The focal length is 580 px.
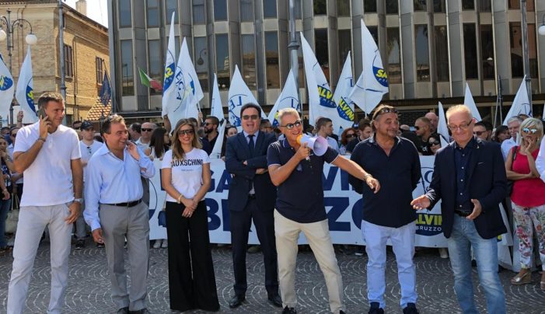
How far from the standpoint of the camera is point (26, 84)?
16.3 meters

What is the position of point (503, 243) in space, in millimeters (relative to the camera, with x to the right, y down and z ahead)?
(3035, 1140, 7594)

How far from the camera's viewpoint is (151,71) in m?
34.5

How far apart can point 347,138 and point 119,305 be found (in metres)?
6.95

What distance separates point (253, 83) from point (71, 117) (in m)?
16.5

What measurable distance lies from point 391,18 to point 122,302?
1207 inches

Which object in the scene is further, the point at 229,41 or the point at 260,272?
the point at 229,41

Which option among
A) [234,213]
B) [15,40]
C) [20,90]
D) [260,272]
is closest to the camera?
[234,213]

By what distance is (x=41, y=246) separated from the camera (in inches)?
397

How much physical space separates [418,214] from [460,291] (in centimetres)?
366

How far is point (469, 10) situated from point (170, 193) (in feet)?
102

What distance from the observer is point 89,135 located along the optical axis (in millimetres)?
9945

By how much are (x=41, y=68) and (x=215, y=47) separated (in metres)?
14.3

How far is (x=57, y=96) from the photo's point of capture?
5539mm

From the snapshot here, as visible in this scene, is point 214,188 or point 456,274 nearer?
point 456,274

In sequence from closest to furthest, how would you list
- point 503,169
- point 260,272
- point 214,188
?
point 503,169
point 260,272
point 214,188

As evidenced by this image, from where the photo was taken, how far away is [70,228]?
5633 millimetres

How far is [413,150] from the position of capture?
5.61 meters

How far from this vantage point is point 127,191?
5902mm

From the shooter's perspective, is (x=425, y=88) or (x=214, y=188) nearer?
(x=214, y=188)

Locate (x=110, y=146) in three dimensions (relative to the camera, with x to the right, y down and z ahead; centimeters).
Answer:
(-168, -11, 598)

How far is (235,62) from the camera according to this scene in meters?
33.9

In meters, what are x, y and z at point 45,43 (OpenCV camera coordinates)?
(-15.78, -7.92, 40.16)
